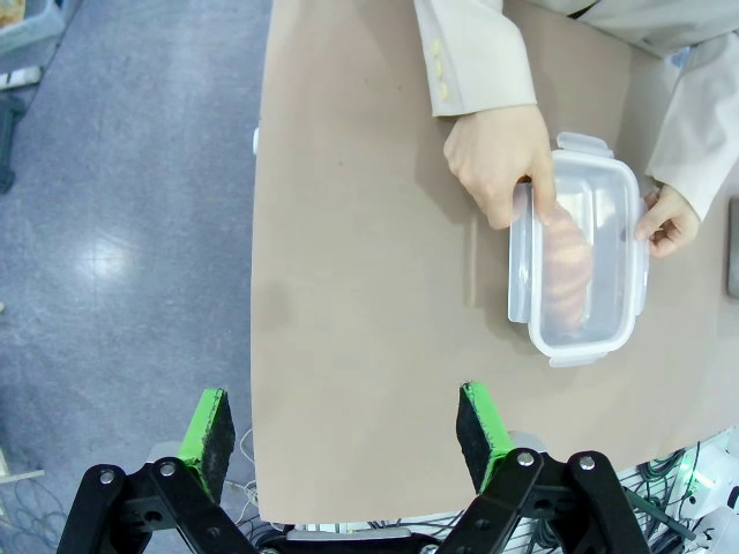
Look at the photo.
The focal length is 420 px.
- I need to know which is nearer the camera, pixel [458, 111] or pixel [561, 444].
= pixel [458, 111]
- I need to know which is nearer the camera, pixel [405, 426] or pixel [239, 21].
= pixel [405, 426]
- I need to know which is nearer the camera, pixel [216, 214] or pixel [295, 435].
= pixel [295, 435]
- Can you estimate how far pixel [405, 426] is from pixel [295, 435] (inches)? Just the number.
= 4.5
